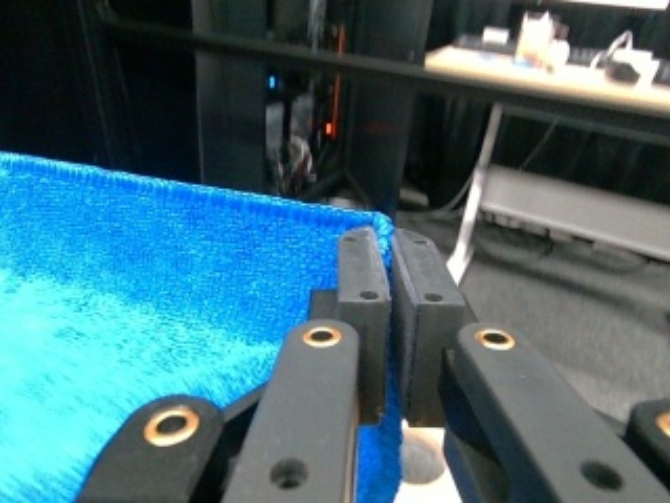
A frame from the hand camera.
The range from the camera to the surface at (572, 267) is 1.7m.
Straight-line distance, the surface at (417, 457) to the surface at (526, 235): 1.7m.
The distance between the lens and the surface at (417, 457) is 0.3m.
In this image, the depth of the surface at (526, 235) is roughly 1.8m.
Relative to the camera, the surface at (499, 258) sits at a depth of 1.7m.
